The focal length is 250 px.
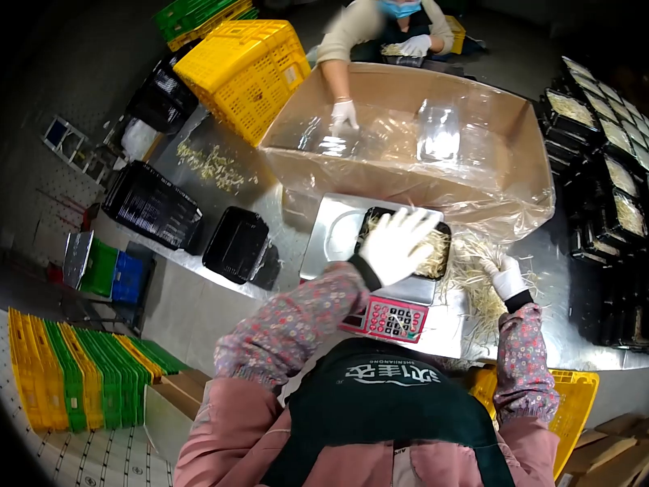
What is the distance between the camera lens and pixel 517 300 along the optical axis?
341 mm

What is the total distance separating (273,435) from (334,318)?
19.5cm

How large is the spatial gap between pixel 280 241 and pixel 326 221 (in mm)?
182

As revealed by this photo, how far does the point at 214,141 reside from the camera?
1.00m

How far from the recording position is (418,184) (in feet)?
1.64

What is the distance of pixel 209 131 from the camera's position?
1.03 meters

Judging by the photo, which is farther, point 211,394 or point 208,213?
point 208,213

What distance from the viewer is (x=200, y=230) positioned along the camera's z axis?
791mm

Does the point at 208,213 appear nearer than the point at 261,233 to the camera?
No

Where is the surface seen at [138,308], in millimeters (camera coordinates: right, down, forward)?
(-1553, 537, 1594)

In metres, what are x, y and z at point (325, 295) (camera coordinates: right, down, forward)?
(0.001, 0.074, 0.347)

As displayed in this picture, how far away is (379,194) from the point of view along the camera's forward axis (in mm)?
586

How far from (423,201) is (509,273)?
0.27 meters

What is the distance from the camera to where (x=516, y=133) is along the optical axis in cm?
59.4

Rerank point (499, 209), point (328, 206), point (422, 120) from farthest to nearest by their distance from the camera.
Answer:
point (422, 120) > point (328, 206) > point (499, 209)

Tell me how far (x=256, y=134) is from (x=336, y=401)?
0.83 meters

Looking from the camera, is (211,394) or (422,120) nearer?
(211,394)

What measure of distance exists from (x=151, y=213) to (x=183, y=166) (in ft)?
1.54

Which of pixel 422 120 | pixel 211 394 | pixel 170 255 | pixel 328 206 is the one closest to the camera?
pixel 211 394

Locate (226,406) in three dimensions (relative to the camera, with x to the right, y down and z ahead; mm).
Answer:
(-109, 172, 210)

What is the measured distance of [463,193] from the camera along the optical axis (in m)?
0.46

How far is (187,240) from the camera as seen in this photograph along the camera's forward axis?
775mm

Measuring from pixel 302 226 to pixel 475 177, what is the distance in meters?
0.54
